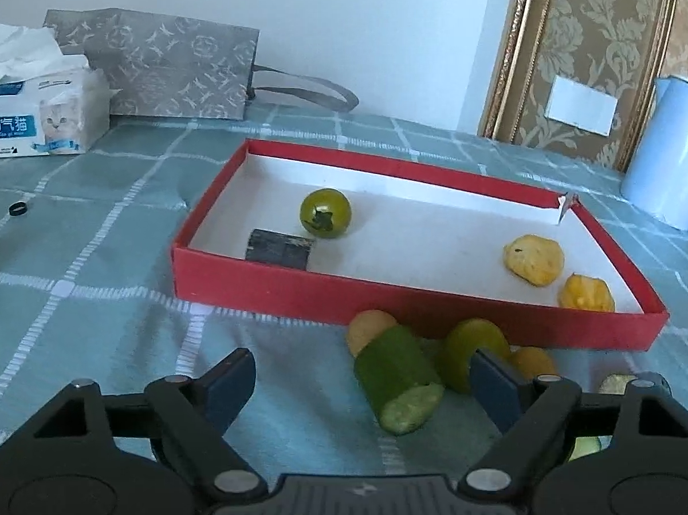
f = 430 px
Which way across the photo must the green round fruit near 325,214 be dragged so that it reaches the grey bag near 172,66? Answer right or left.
Left

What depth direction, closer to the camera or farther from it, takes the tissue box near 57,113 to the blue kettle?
Farther

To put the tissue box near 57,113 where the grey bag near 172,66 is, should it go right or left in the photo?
Right

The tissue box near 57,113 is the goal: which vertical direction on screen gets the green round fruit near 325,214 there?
Up

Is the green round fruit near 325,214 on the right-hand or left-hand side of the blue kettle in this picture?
Left

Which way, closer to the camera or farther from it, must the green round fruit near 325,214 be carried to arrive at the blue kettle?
Farther

